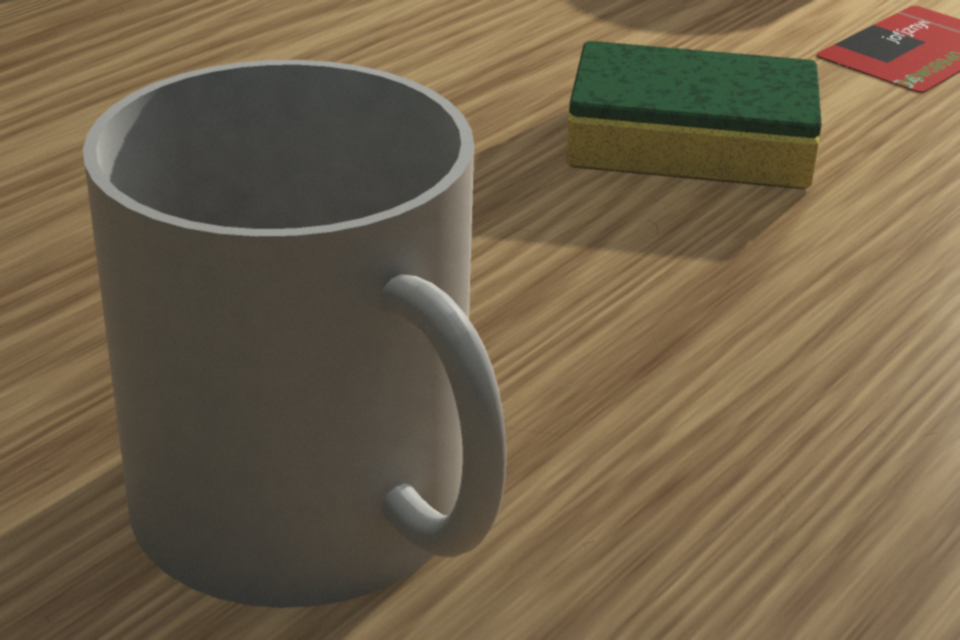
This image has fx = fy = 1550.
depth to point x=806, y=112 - 57.2 cm.
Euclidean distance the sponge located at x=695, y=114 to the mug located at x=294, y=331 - 26.8 cm.
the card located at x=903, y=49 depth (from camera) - 69.2 cm.
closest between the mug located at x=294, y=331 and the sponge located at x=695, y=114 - The mug.
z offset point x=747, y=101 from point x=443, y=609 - 19.0 cm.
